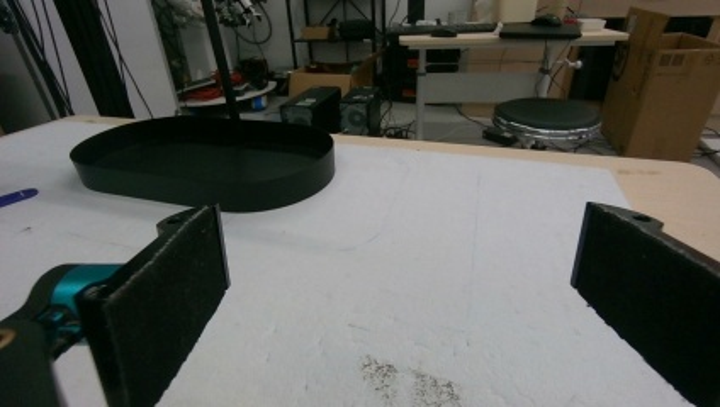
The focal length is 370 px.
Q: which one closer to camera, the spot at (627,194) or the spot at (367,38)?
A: The spot at (627,194) is nearer.
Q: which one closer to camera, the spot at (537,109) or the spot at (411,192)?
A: The spot at (411,192) is nearer.
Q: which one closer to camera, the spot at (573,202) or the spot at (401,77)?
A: The spot at (573,202) is nearer.
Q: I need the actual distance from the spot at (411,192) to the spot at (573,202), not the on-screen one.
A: About 14.1 cm apart.
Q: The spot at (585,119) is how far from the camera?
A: Around 112.0 cm.
